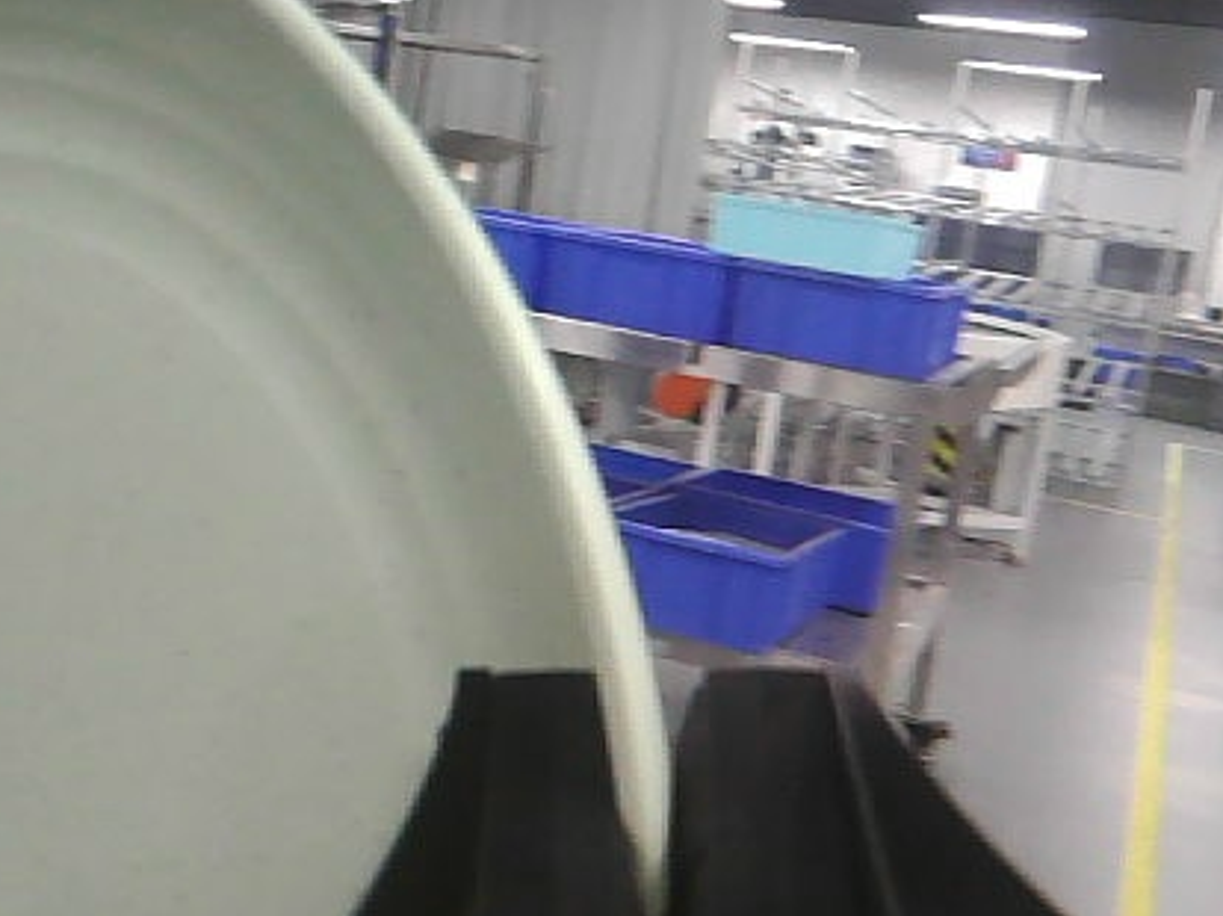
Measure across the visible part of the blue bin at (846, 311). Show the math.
Actual size ~ 13.5 cm
Edges: (840, 364), (850, 276)
Apparent size = sqrt((850 - 840)**2 + (364 - 276)**2) = 89 px
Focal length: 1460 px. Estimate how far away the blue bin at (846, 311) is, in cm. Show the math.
Depth = focal length * actual size / apparent size = 1460 * 13.5 / 89 = 221.5 cm
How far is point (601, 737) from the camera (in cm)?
10.6
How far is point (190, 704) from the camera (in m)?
0.15
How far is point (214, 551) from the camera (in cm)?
15.5
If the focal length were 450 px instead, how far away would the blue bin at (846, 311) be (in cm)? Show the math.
Depth = focal length * actual size / apparent size = 450 * 13.5 / 89 = 68.3 cm
